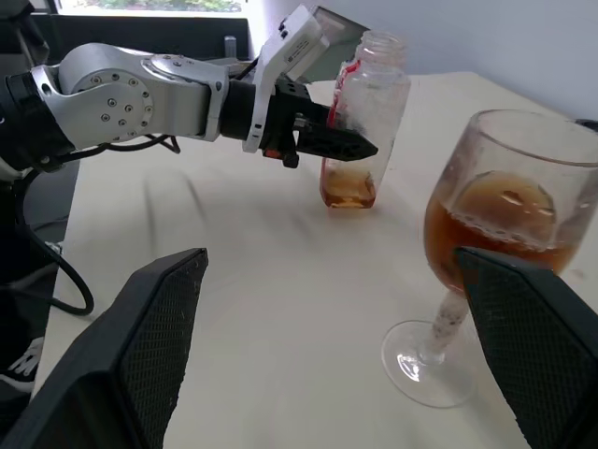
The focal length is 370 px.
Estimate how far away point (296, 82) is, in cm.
33.0
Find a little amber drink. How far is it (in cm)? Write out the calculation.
Position in the image: (348, 192)
Opposite edges: (320, 187), (375, 187)
Apparent span = 375 - 320 = 55 px
True span: about 5.7 cm
Distance from the camera = focal length * true span / apparent span = 370 * 5.7 / 55 = 38.3 cm
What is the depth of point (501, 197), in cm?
15.9
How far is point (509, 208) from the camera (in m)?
0.159
